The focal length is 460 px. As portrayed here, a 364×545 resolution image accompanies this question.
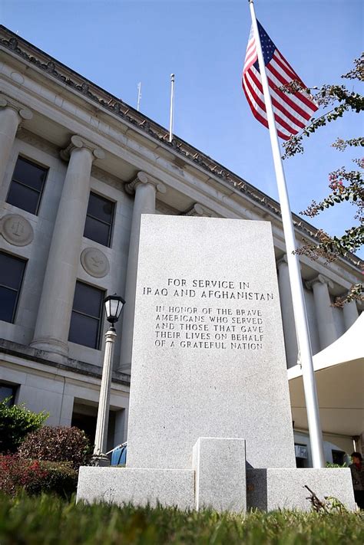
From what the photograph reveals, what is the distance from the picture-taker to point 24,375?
16.9 metres

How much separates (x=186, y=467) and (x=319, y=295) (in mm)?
31001

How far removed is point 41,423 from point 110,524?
13087 millimetres

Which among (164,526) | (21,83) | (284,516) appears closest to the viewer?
(164,526)

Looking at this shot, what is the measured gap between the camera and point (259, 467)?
6.17 meters

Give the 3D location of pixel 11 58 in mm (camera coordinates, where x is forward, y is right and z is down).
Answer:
(22188, -8231, -10322)

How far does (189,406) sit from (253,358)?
3.92ft

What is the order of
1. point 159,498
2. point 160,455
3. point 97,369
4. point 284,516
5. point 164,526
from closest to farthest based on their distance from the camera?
point 164,526
point 284,516
point 159,498
point 160,455
point 97,369

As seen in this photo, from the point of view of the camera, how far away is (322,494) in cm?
540

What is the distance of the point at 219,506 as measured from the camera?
5.08 m

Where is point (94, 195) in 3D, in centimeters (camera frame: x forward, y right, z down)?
(2620, -496, -441)

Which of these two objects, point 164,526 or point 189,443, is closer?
point 164,526

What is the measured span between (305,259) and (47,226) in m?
19.8

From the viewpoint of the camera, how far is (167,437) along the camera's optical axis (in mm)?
6266

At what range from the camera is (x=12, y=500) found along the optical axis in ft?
9.51

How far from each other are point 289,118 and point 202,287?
8.78 meters

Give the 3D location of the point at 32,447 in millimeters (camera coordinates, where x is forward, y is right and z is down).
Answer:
(11023, -3575, 4191)

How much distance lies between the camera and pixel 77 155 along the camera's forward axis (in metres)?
24.0

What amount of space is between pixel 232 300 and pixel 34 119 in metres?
19.8

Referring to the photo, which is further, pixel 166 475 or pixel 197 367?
pixel 197 367

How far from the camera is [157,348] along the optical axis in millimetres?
6758

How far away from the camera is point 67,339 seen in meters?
20.5

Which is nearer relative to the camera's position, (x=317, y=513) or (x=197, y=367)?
(x=317, y=513)
